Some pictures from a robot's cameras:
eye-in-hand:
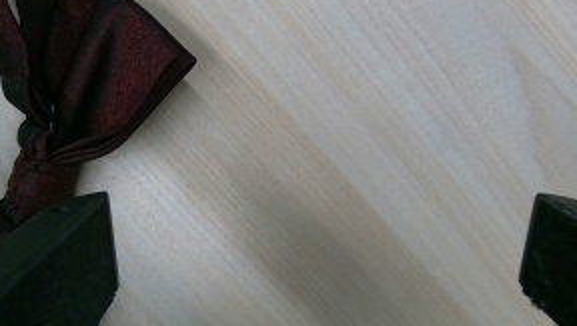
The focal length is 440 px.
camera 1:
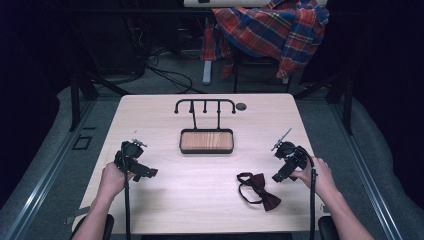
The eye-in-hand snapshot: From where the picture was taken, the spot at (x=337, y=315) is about 15.8 cm away.
